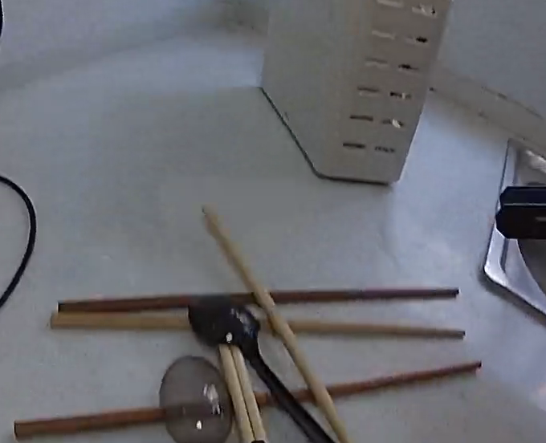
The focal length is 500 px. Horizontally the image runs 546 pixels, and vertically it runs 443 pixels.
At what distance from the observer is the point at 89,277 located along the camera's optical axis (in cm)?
26.2

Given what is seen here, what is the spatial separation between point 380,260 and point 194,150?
0.567 feet

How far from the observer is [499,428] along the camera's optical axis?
0.776 feet

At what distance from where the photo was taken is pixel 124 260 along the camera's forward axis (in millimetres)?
278

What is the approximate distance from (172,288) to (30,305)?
79 millimetres

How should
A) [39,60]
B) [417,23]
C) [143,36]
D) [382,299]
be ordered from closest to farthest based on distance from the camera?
[382,299] → [417,23] → [39,60] → [143,36]

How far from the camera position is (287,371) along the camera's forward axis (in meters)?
0.24

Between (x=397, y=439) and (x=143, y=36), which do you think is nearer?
(x=397, y=439)

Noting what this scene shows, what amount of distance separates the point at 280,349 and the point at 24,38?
43.1 centimetres

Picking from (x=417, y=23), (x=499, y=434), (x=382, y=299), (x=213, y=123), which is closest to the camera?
(x=499, y=434)

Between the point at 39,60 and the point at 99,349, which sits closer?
the point at 99,349

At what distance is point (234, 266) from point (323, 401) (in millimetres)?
104

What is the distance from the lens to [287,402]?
0.21 meters

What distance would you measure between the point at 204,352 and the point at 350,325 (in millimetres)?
84

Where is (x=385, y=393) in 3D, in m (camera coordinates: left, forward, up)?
(-0.060, 0.239, -0.085)

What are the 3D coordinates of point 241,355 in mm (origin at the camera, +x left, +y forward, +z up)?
(14, 226, -63)

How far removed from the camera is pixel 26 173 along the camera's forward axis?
0.34m

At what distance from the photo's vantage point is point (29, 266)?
0.26 metres

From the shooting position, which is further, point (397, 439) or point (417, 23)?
point (417, 23)

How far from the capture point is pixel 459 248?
14.48 inches

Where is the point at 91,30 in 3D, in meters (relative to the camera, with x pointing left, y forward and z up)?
(0.203, 0.545, 0.243)

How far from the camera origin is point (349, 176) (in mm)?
397

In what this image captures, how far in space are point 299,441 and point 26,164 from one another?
28.6cm
